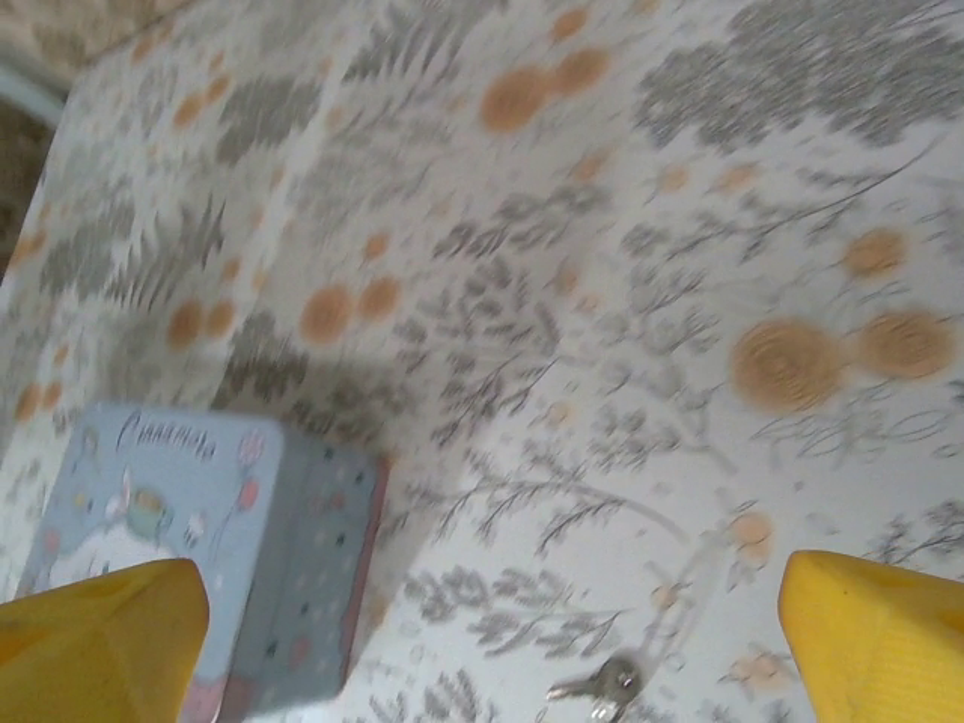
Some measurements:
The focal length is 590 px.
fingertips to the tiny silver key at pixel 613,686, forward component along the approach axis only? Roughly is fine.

Still 8 centimetres.

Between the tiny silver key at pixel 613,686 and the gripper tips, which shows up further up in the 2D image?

In the 2D image, the gripper tips appear further up.

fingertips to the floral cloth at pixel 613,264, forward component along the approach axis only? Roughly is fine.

Still 21 centimetres.

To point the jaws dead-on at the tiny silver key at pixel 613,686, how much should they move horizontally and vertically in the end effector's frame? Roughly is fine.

Shift 5 centimetres right and 14 centimetres down.

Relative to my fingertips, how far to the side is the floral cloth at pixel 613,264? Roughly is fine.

That's 6 centimetres right.

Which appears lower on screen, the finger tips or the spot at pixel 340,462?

The finger tips are lower in the image.

